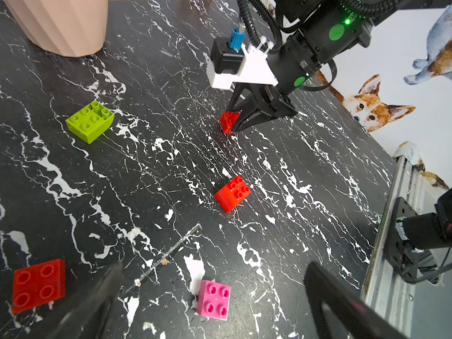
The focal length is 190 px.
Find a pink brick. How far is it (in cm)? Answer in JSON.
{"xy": [214, 297], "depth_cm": 21.4}
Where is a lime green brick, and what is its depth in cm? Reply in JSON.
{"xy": [89, 123], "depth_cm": 24.5}
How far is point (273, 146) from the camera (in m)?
0.39
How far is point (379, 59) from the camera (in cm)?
54.9
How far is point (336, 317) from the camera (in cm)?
8.0
